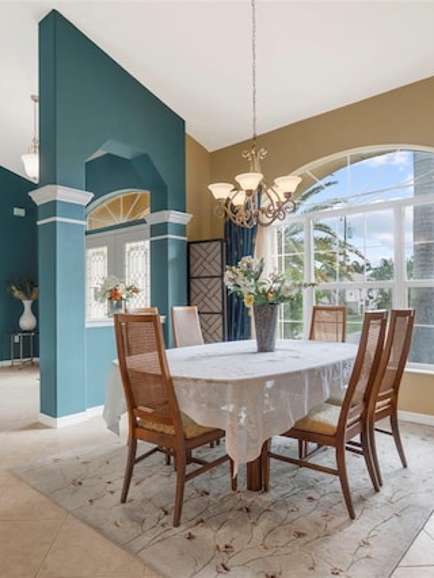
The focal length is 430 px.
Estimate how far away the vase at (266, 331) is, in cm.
289.1
